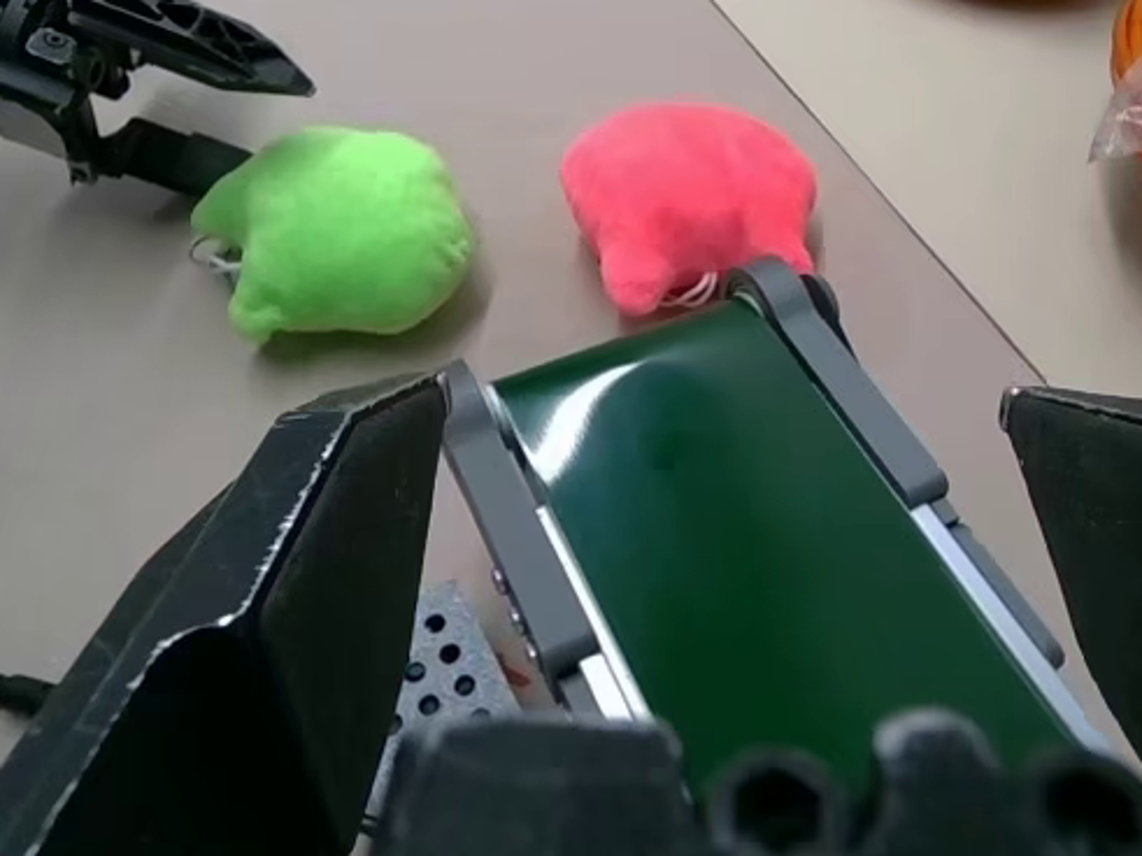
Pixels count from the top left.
How broad is the pink plush?
A. 22 mm
B. 186 mm
C. 92 mm
D. 45 mm
C
The lime-green toy at [345, 224] width?
A. 79 mm
B. 136 mm
A
